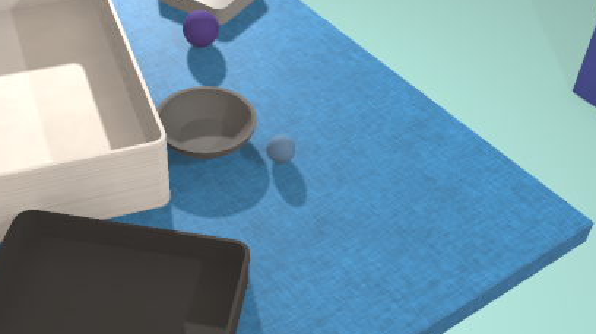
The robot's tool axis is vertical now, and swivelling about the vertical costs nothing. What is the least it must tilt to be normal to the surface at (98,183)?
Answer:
approximately 90 degrees
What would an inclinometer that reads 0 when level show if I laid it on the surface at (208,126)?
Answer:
approximately 1 degree
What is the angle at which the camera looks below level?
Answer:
approximately 43 degrees
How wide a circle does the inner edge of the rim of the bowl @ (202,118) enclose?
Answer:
approximately 4 inches
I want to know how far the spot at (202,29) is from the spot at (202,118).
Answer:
approximately 5 inches
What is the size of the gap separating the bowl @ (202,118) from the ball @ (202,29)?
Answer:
approximately 4 inches
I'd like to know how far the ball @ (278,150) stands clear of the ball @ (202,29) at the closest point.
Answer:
approximately 7 inches
